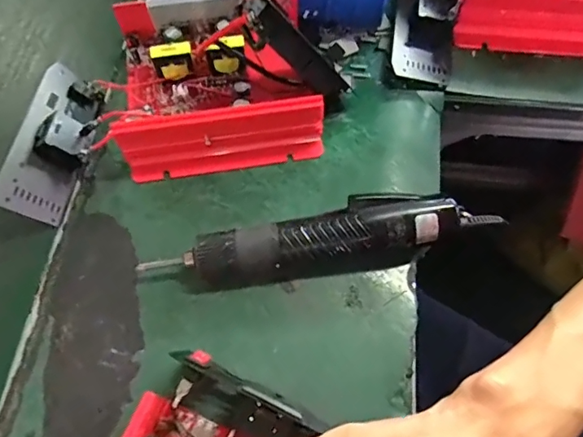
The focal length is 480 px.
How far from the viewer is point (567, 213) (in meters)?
0.966

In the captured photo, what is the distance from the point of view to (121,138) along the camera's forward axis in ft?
1.263

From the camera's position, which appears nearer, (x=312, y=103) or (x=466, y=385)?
(x=466, y=385)

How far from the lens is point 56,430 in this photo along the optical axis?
1.085 feet

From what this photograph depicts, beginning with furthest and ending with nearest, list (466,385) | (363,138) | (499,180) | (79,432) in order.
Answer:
(499,180)
(363,138)
(79,432)
(466,385)

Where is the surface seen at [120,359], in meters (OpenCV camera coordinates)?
(-0.123, 0.102, 0.350)

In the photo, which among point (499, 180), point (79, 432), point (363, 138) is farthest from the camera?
point (499, 180)

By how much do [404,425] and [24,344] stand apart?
0.903 feet

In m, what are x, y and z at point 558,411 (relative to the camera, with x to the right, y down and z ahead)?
(0.137, 0.099, 0.249)

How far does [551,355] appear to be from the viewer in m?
0.268

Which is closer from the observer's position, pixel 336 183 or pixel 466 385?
pixel 466 385

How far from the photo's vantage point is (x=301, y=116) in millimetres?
389

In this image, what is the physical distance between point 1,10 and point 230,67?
0.939 ft

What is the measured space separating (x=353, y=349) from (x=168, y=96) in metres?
0.263

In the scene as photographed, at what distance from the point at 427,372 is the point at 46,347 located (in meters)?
0.456

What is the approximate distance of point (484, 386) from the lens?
259 mm

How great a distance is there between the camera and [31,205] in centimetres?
38.5

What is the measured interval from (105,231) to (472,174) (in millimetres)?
908

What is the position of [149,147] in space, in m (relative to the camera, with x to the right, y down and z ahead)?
(-0.116, -0.058, 0.396)

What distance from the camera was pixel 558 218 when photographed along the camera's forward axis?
39.07 inches

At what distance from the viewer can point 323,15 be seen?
467mm

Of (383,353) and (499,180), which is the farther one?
(499,180)

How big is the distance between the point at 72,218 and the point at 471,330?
482mm
